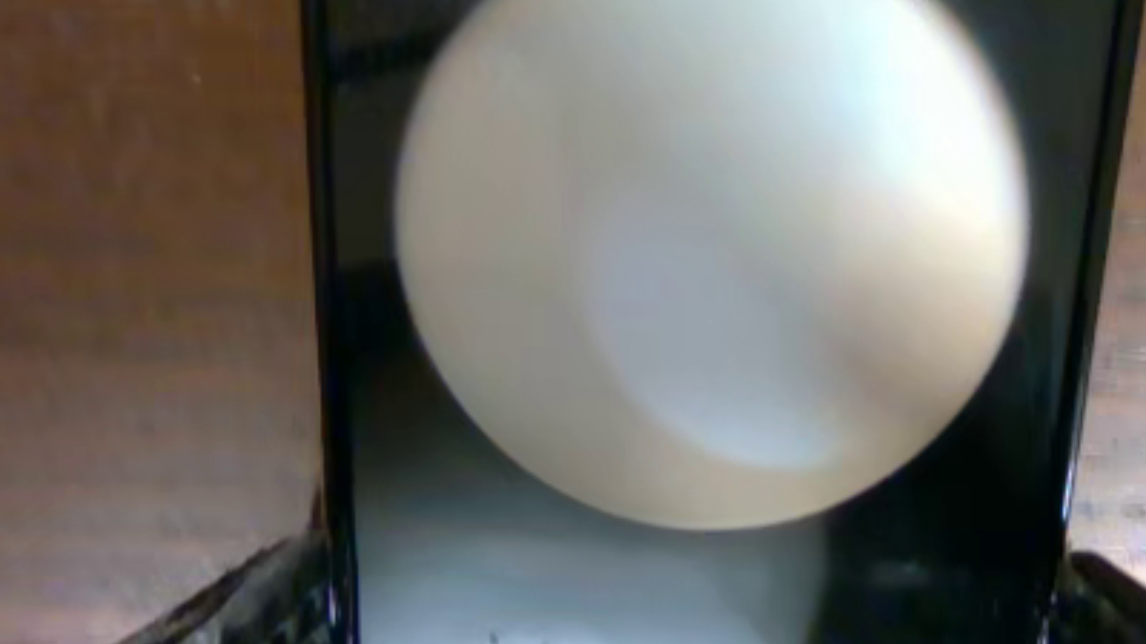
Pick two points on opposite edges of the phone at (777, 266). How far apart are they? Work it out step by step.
Real size ≈ 6.9 cm
Endpoints: (316, 266), (1101, 266)
Size in the image = 1101 − 316 = 785 px
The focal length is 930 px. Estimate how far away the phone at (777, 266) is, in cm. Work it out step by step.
Depth = focal length × real size / size in the image = 930 × 6.9 / 785 = 8.2 cm
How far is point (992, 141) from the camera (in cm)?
7.5
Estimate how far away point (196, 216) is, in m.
0.089
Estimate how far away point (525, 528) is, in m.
0.084
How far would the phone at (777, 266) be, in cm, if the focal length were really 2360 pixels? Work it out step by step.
Depth = focal length × real size / size in the image = 2360 × 6.9 / 785 = 20.7 cm
